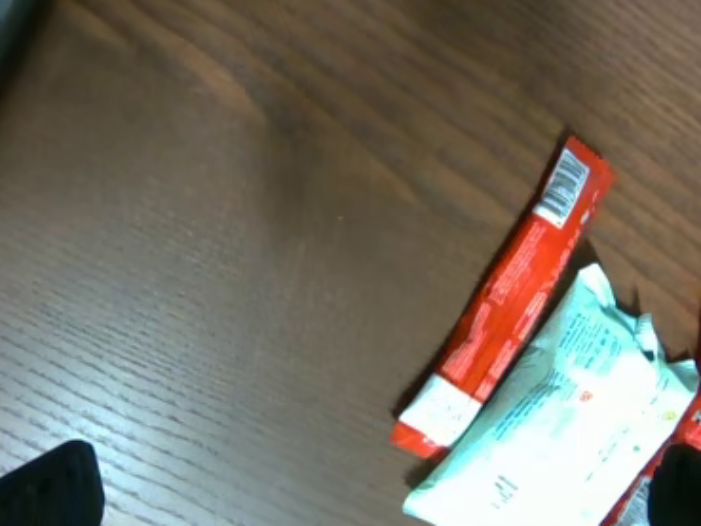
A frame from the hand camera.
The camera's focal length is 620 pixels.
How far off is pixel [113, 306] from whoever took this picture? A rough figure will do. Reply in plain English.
In this image, the depth of pixel [113, 306] is roughly 25 centimeters.
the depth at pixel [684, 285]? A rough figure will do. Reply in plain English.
In this image, the depth of pixel [684, 285] is roughly 29 centimeters.
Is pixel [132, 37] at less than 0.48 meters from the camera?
yep
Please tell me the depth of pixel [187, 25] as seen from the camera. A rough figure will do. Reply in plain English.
Pixel [187, 25] lies at roughly 25 centimeters from the camera.
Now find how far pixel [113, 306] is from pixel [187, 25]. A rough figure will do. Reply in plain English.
In the real scene, pixel [187, 25] and pixel [113, 306] are separated by 12 centimeters, point to point.
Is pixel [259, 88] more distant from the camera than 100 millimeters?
yep
